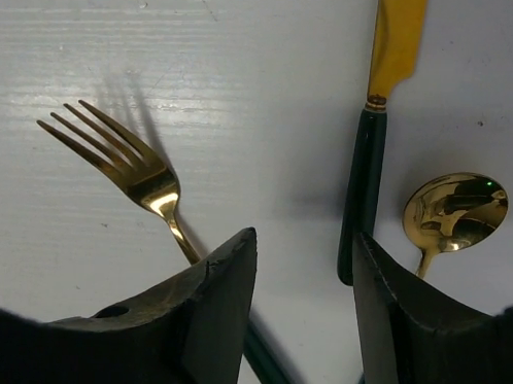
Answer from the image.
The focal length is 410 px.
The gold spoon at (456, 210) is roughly 43 mm across.
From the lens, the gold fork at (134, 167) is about 160 mm away.
